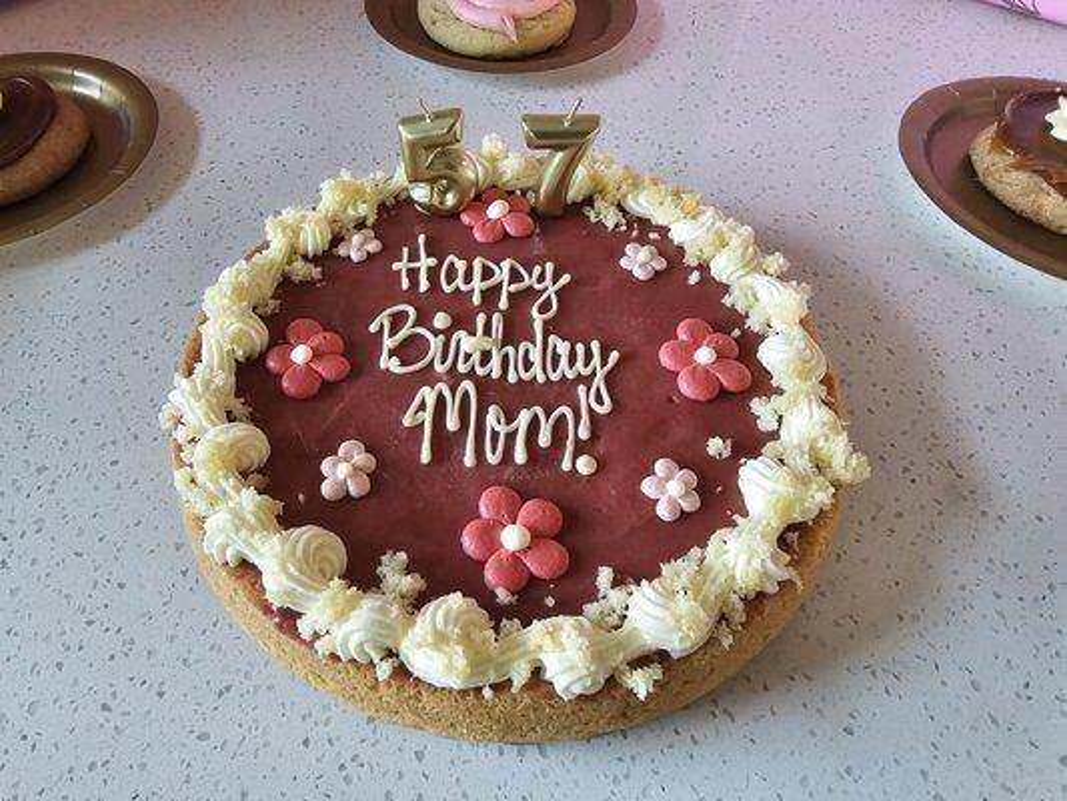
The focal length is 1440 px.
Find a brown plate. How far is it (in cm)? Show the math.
Pixel: (957, 177)
Endpoints: (931, 89), (1057, 277)
Size in pixels = √((1057 - 931)² + (277 - 89)²) = 226 px
Actual size ≈ 11.1 cm
Distance = focal length · actual size / size in pixels = 1440 · 11.1 / 226 = 70.7 cm
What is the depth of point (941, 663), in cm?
51.9
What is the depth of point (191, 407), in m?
0.528
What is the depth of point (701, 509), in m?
0.515
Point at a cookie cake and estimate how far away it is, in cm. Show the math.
Pixel: (511, 449)
Endpoints: (169, 431), (865, 461)
Size in pixels = √((865 - 169)² + (461 - 431)²) = 697 px
Actual size ≈ 25.6 cm
Distance = focal length · actual size / size in pixels = 1440 · 25.6 / 697 = 52.9 cm
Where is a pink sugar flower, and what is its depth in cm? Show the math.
Pixel: (515, 539)
Endpoints: (479, 509), (559, 575)
Size in pixels = √((559 - 479)² + (575 - 509)²) = 104 px
Actual size ≈ 3.6 cm
Distance = focal length · actual size / size in pixels = 1440 · 3.6 / 104 = 49.8 cm
